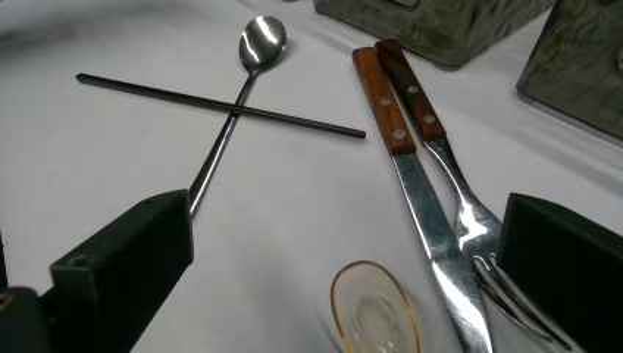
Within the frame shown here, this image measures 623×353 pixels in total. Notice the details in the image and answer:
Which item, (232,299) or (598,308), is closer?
(598,308)

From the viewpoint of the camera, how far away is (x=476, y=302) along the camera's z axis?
0.382 feet

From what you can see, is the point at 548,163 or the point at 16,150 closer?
the point at 548,163

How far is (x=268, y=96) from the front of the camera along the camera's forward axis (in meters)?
0.214

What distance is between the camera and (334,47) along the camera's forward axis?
24.3 centimetres

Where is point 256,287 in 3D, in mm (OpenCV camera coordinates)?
(-23, 46, 132)

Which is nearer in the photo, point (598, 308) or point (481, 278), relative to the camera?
point (598, 308)

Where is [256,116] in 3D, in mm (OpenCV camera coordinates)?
(-34, -37, 201)

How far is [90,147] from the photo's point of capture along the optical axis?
203mm

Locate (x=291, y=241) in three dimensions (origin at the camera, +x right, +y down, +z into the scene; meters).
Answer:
(-0.009, 0.029, 0.143)

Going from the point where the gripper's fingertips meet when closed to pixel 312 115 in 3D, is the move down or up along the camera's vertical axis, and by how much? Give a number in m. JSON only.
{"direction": "up", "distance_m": 0.044}

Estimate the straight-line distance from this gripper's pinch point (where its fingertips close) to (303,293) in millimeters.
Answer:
45

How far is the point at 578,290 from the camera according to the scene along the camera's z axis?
0.065 m

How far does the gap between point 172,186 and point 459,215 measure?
145 millimetres

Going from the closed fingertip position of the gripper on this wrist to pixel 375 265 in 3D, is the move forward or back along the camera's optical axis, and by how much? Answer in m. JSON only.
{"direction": "forward", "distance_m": 0.019}

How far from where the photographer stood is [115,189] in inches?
6.98

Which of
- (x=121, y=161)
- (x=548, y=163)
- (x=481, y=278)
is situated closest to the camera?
(x=481, y=278)

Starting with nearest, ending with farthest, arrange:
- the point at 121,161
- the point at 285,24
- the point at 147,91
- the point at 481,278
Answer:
the point at 481,278 → the point at 121,161 → the point at 147,91 → the point at 285,24

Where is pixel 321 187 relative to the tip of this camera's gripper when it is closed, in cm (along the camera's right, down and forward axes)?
(-0.4, -0.1, 4.8)

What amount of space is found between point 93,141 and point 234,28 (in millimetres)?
153

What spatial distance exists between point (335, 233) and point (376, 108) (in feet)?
0.261

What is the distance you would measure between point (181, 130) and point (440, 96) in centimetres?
16.2

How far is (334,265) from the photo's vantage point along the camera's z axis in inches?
5.27

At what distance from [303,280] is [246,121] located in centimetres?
11.0

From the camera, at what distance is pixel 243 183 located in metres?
0.169

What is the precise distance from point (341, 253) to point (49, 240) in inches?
5.81

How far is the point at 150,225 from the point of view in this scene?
6.6cm
